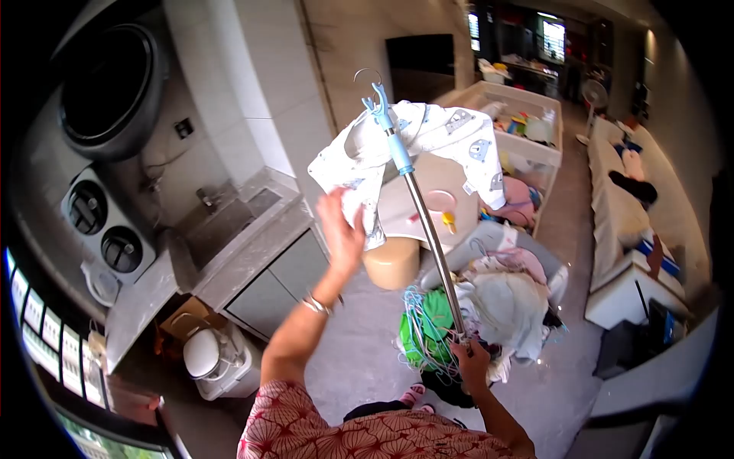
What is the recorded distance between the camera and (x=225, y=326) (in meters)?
1.04

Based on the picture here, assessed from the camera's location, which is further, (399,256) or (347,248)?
(399,256)

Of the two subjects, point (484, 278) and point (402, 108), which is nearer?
point (402, 108)

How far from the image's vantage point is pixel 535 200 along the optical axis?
134.8cm

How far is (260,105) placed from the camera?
794 mm

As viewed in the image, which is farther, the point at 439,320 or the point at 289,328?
the point at 439,320

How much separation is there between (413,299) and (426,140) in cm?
59.2

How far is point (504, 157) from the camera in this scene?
1673mm

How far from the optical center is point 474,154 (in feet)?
1.37

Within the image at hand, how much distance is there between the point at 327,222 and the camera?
14.30 inches

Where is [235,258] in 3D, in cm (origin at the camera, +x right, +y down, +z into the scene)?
(-58.5, 12.9, 91.7)

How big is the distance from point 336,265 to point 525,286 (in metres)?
0.59

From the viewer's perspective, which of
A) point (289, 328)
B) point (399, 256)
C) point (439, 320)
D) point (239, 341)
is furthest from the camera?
point (399, 256)

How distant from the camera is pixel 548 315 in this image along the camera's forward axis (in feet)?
2.00

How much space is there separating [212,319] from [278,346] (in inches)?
37.47

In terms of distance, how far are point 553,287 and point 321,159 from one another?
835mm

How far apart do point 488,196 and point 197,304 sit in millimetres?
1217

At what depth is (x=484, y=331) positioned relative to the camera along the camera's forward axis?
1.956ft

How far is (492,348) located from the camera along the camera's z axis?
725 mm

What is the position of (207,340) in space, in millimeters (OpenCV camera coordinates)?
(-746, 516, 817)

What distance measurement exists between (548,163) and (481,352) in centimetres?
185.5

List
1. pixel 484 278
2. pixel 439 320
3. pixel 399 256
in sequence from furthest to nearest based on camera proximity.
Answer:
pixel 399 256
pixel 439 320
pixel 484 278

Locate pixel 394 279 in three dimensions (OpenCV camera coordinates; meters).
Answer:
(0.164, 0.311, 1.439)
